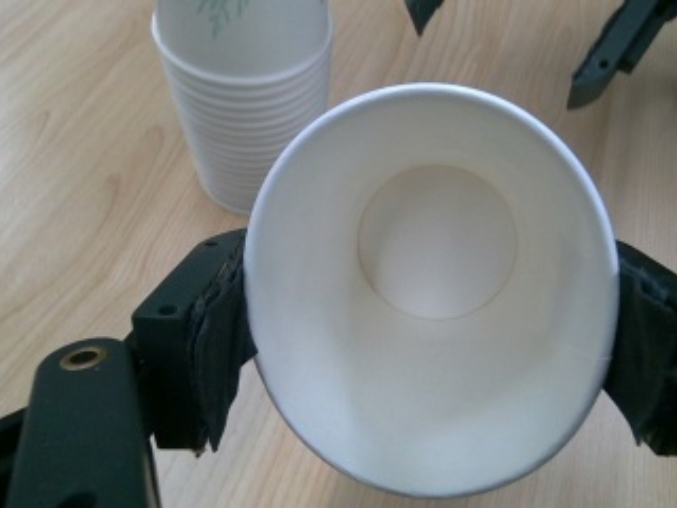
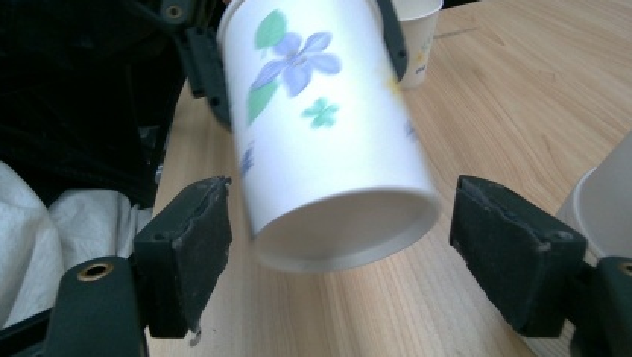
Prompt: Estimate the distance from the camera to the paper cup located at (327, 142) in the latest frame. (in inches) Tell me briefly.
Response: The depth is 3.3 inches.

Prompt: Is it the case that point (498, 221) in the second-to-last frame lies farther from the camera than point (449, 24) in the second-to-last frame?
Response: no

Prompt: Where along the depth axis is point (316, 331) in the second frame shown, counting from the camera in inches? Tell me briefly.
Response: I'd estimate 8.1 inches.

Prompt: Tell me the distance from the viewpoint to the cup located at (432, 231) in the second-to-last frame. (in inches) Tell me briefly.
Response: Estimated at 4.9 inches.

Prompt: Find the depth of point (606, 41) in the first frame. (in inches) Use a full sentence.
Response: The camera is 6.0 inches from point (606, 41) in the first frame.

